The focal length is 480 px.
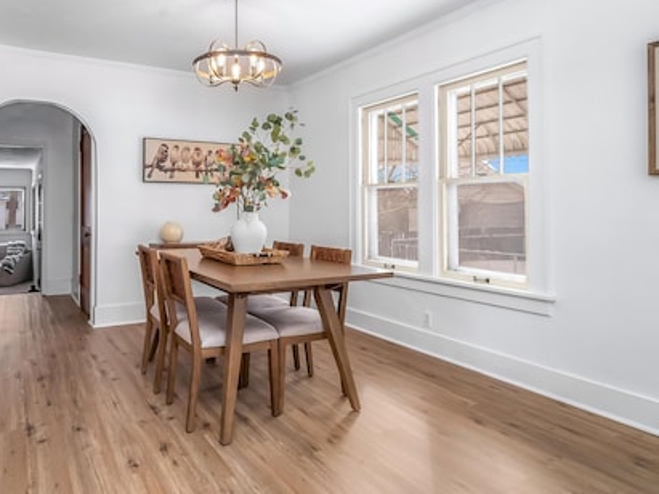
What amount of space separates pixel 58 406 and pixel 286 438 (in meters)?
1.36

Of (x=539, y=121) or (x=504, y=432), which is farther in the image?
(x=539, y=121)

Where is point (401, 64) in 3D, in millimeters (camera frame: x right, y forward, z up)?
(591, 4081, 1534)

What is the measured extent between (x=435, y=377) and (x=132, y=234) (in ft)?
10.2

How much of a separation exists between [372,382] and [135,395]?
4.96ft

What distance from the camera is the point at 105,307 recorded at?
4.54 m

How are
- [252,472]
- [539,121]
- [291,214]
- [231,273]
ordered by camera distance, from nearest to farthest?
[252,472] → [231,273] → [539,121] → [291,214]

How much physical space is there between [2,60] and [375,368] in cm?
408

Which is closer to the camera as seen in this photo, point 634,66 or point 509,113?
point 634,66

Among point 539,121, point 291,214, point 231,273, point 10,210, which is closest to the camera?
point 231,273

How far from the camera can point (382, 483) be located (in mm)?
2119

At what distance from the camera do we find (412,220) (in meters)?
4.24

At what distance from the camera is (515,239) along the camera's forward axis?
136 inches

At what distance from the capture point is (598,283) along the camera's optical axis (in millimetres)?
2955

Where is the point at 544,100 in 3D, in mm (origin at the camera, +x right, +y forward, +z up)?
(1313, 3124, 916)

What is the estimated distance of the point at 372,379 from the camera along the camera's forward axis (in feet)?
11.0

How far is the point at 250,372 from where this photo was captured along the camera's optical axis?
3.39 metres

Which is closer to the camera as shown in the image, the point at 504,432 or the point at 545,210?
the point at 504,432

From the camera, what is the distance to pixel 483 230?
3675 millimetres

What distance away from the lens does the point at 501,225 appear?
355 cm

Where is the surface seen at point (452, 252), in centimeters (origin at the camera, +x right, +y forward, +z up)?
(93, 388, -4)

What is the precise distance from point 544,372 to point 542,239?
32.2 inches

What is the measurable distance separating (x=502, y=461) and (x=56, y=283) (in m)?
6.00
